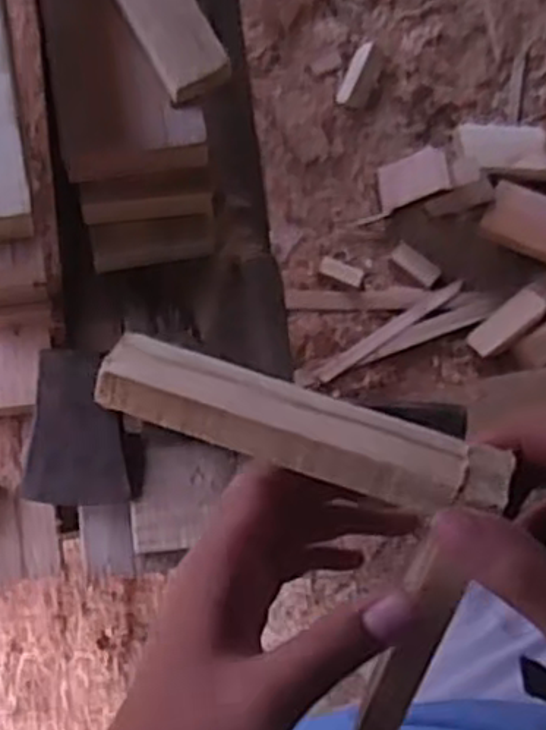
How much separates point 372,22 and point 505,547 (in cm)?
133.9

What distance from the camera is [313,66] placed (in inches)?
58.15

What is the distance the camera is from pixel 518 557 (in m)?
0.308

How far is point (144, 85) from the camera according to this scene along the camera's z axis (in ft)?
1.701

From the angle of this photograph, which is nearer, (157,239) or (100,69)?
(100,69)

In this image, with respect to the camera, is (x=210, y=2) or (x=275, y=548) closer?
(x=275, y=548)

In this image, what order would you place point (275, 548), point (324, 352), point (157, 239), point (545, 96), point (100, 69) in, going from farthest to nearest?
point (545, 96) > point (324, 352) > point (157, 239) > point (100, 69) > point (275, 548)

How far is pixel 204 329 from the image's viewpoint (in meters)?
0.661

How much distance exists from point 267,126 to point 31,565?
3.172 feet

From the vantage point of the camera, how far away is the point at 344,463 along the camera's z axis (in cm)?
32.8

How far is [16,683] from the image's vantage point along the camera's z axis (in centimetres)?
122.4

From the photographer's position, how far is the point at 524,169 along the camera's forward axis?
1.415 m

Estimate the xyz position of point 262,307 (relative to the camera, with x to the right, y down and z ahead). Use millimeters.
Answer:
(-8, -39, 662)

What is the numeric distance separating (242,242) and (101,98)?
0.633 feet

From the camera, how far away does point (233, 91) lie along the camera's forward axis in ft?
2.318

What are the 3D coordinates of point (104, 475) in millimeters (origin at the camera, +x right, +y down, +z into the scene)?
(-111, 73, 611)

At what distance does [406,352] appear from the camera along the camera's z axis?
4.632ft

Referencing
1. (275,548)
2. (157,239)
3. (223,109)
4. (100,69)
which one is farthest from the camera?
(223,109)

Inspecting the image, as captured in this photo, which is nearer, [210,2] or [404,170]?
[210,2]

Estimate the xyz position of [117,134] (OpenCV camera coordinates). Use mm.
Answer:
(-84, -123, 512)

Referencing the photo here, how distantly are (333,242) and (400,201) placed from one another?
11.2cm

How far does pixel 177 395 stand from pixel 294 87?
1.210 metres

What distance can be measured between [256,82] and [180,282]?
87.1cm
